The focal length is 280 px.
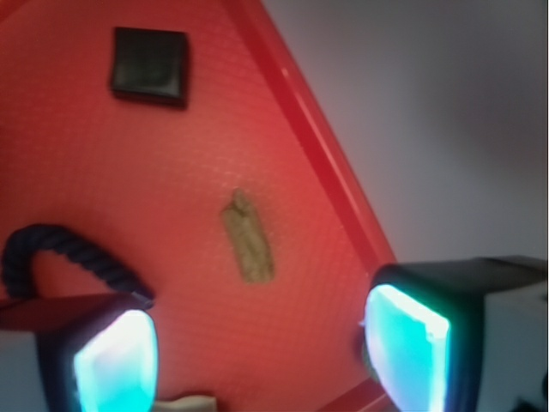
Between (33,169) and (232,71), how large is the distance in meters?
0.15

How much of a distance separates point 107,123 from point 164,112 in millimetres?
37

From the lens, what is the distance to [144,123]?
0.18m

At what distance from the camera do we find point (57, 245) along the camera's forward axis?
0.546 feet

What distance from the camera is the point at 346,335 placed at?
0.21 metres

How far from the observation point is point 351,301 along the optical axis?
0.21 metres

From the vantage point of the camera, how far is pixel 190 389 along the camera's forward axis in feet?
0.64

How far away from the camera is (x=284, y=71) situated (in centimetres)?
18.6

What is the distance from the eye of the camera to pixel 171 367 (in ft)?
0.63

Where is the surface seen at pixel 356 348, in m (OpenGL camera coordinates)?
(0.072, -0.104, -0.209)

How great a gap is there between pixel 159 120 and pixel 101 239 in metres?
0.09

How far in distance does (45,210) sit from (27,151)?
0.04 meters

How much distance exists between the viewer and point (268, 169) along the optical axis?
0.19m

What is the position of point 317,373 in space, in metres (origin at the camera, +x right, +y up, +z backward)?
(0.043, -0.122, -0.207)

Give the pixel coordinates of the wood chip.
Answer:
(249,239)
